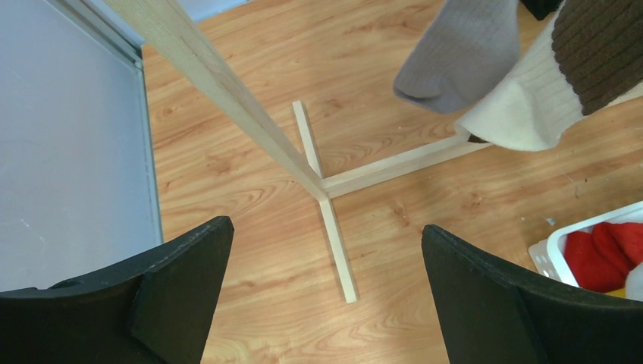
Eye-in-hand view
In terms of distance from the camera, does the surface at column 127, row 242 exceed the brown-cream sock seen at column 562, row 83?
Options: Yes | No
Yes
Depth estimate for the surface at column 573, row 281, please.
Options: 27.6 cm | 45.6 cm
27.6 cm
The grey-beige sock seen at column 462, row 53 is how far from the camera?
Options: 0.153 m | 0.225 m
0.225 m
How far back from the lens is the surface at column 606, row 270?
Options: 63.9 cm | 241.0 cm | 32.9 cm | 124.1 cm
32.9 cm
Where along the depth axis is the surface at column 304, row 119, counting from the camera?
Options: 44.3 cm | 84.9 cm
44.3 cm
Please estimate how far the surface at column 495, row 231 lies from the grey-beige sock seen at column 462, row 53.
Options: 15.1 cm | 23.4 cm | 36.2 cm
23.4 cm
